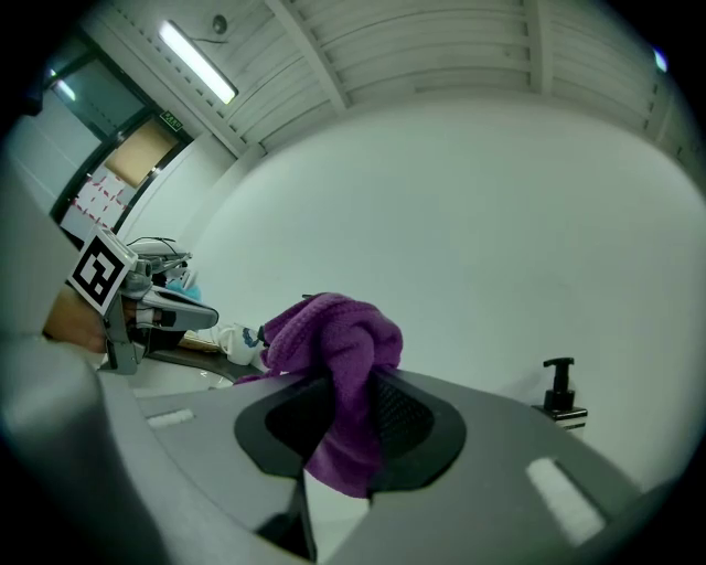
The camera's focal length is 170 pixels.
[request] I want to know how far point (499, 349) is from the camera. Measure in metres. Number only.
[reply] 0.196
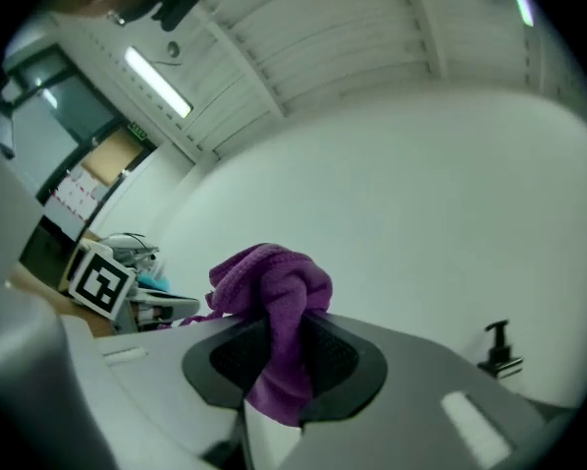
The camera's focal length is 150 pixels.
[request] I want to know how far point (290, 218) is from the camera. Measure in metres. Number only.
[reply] 0.527
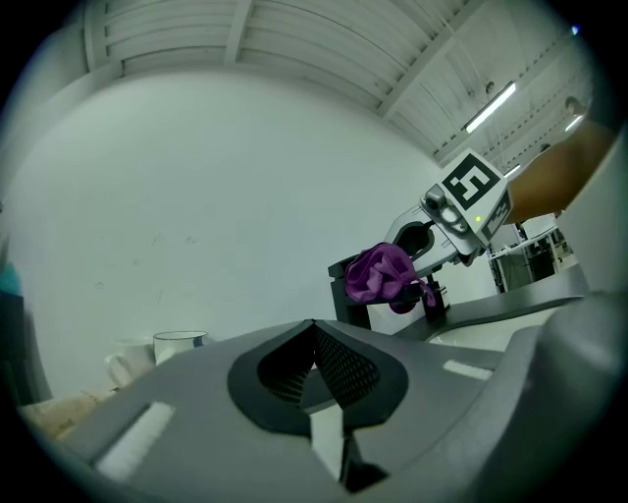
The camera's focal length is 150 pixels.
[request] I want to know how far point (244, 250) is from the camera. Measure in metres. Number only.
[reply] 0.263
